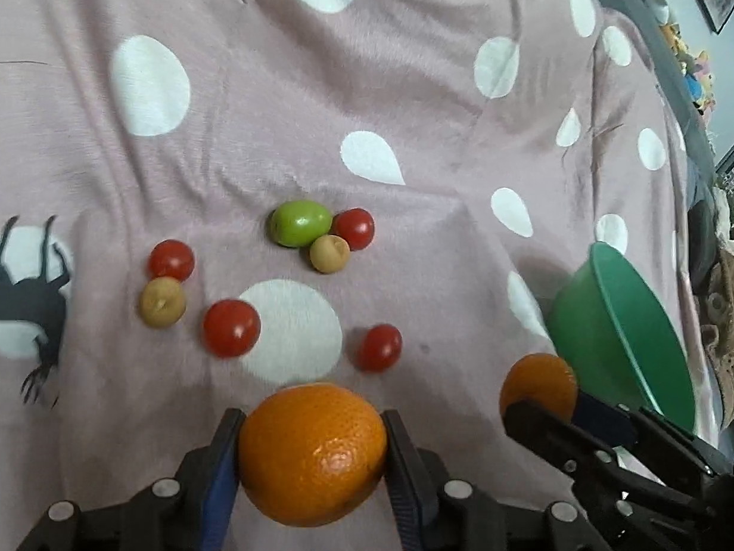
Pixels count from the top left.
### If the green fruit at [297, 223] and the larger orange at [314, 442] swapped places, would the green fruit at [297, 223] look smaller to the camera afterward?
no

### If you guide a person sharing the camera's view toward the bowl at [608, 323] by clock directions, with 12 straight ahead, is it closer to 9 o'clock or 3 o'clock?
3 o'clock

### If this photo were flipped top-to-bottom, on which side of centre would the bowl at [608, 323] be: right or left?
right

